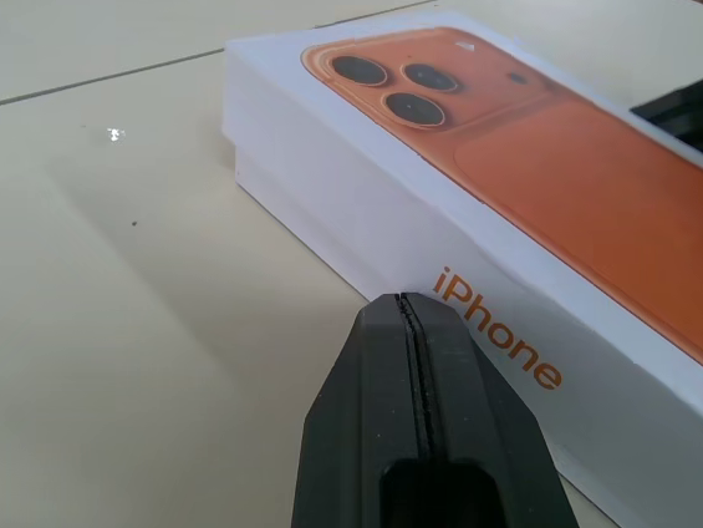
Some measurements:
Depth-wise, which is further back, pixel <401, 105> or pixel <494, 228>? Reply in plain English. Depth comparison of pixel <401, 105> and pixel <494, 228>: the farther is pixel <401, 105>.
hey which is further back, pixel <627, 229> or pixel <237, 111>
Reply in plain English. In this photo, of pixel <627, 229> and pixel <237, 111>, the more distant one is pixel <237, 111>.
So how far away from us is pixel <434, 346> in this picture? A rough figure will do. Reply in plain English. Pixel <434, 346> lies at roughly 0.07 m from the camera.
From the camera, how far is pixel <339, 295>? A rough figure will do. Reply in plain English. In this image, the depth of pixel <339, 295> is roughly 0.12 m.
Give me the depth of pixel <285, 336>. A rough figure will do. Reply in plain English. Pixel <285, 336> is at a depth of 0.11 m.
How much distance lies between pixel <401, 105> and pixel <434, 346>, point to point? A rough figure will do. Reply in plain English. The straight-line distance between pixel <401, 105> and pixel <434, 346> is 0.06 m.
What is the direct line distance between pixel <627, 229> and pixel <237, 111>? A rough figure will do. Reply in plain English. Between pixel <627, 229> and pixel <237, 111>, the distance is 0.09 m.
